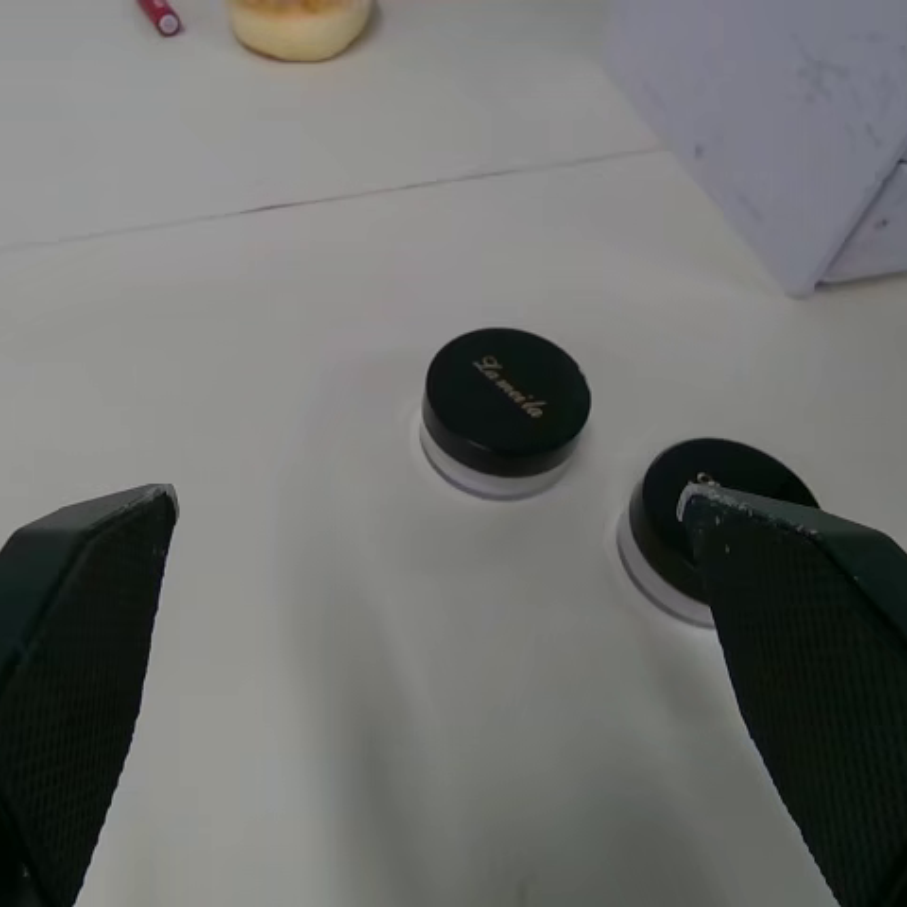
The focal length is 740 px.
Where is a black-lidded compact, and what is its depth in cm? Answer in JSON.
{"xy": [505, 410], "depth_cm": 22.1}
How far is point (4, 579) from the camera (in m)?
0.068
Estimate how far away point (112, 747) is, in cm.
7.8
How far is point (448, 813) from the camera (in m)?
0.180
